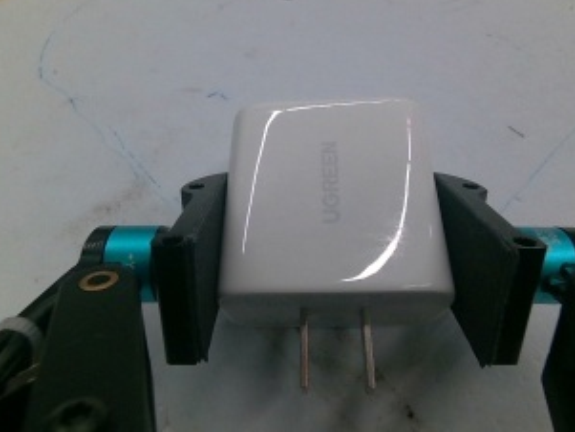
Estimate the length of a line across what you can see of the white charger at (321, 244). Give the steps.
Physical span: about 4.4 cm
Opposite edges: (222, 247), (444, 241)
Span in the image = sqrt((444 - 222)^2 + (247 - 241)^2) = 222 px
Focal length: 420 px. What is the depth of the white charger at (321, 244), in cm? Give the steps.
Depth = focal length * physical span / span in the image = 420 * 4.4 / 222 = 8.3 cm
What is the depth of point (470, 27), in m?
0.146
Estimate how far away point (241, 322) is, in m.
0.086
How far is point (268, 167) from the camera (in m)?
0.090
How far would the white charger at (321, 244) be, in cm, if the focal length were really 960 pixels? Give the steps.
Depth = focal length * physical span / span in the image = 960 * 4.4 / 222 = 19.0 cm
